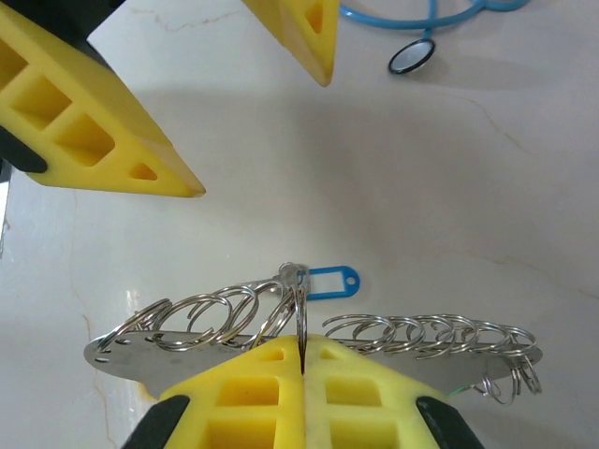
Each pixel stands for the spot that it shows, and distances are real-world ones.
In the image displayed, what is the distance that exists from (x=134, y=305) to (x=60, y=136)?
0.19 m

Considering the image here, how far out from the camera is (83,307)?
0.25 meters

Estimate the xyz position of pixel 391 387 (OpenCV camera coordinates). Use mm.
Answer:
(17, 30, 66)

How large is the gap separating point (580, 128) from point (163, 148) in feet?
1.15

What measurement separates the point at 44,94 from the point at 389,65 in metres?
0.33

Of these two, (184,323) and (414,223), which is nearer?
(184,323)

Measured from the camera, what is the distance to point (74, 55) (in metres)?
0.10

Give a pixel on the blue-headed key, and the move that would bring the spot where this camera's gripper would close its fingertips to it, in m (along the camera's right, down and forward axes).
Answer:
[329,281], offset (0.021, 0.005, 0.157)

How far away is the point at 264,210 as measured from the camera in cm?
28.2

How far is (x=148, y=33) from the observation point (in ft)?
1.31

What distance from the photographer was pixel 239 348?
0.11 meters

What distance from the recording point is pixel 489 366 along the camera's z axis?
0.385 feet

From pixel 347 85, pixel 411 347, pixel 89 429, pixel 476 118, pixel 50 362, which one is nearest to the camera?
pixel 411 347

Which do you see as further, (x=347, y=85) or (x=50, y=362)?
(x=347, y=85)

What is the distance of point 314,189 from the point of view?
28.9 centimetres

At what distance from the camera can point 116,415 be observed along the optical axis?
0.22 m

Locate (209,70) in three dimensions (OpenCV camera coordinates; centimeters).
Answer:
(-8.8, -15.4, 36.5)

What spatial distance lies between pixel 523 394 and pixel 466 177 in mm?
156
